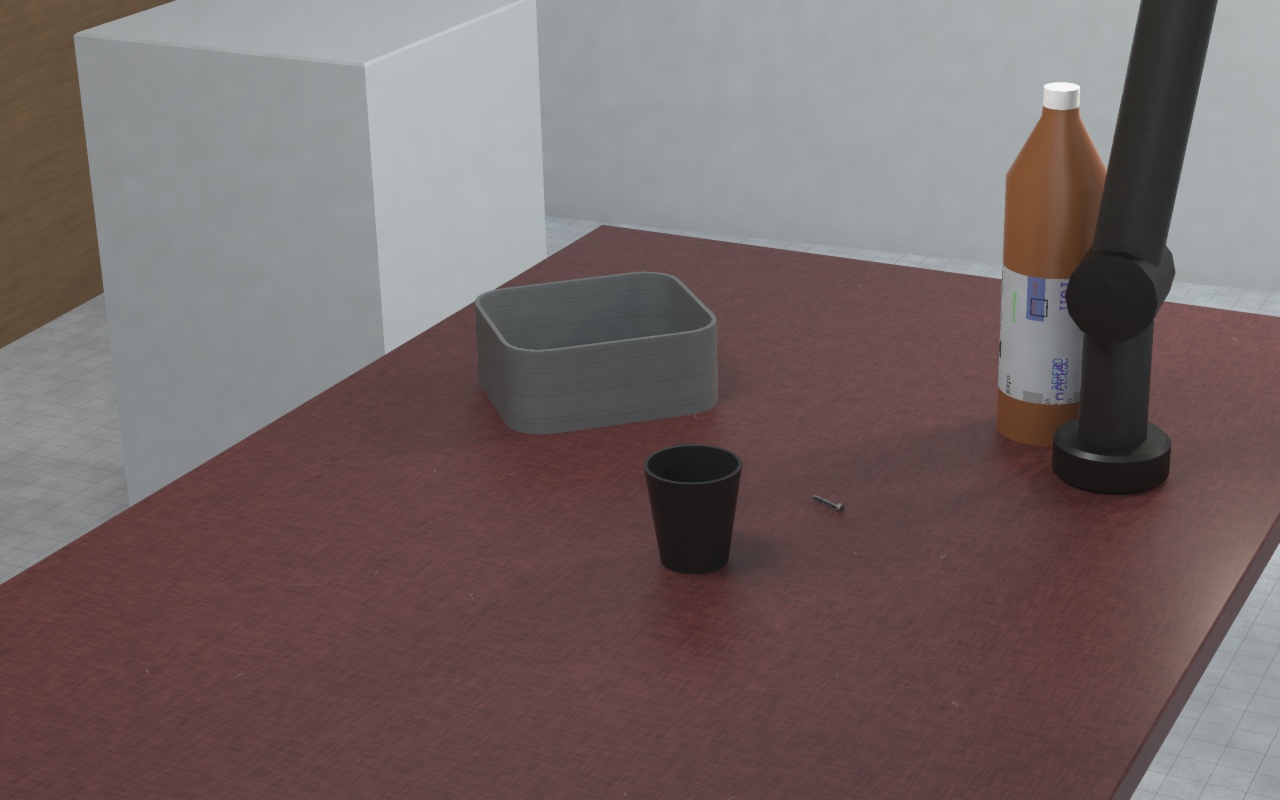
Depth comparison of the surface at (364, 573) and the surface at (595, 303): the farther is the surface at (595, 303).
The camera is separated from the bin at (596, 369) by 7 ft.
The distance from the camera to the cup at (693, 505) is 6 ft.
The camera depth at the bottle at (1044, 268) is 6 ft.
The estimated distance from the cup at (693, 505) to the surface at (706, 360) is 1 ft.
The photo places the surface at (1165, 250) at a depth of 6 ft.
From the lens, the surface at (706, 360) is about 7 ft away.
